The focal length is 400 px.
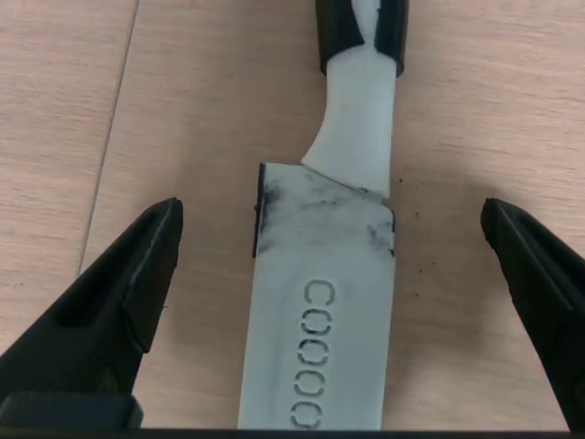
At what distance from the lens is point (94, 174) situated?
0.447 feet

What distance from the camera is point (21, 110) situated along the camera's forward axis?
0.462 ft

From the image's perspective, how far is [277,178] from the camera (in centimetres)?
11.9

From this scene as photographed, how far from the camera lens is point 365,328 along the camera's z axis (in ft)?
0.37

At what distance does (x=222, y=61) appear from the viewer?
141mm

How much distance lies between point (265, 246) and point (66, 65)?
100 millimetres

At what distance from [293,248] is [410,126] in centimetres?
6.0

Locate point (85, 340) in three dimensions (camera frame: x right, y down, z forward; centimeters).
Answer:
(-3.8, 2.3, 7.4)

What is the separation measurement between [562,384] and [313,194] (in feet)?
0.25

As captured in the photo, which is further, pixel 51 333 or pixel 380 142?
pixel 380 142

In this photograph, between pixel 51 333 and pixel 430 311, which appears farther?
pixel 430 311

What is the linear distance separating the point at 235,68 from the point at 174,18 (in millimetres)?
30

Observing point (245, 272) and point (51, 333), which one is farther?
point (245, 272)

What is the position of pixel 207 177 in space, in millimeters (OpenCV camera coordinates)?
(-29, -14, 134)

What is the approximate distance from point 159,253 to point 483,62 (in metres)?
0.12

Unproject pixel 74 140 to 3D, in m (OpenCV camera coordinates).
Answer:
(-0.075, -0.027, 0.138)

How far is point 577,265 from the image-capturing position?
8.7cm

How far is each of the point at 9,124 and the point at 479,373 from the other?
17.8cm

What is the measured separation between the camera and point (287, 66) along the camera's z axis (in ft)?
0.46

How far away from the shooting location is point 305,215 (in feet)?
0.38

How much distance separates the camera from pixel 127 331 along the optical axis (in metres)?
0.09
